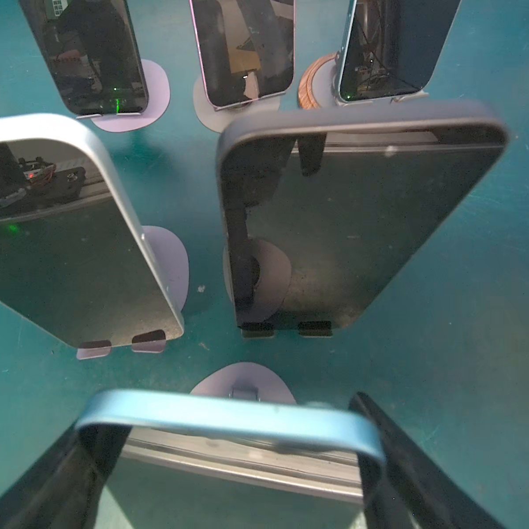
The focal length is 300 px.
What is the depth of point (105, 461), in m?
0.079
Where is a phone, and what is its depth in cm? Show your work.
Position in the image: (82, 31)
Edges: (47, 64), (135, 42)
Apparent size = √((135 − 47)² + (64 − 42)²) = 91 px
Actual size ≈ 6.9 cm
Distance = focal length × actual size / apparent size = 300 × 6.9 / 91 = 22.7 cm
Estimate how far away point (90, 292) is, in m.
0.130
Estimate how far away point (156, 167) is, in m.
0.266
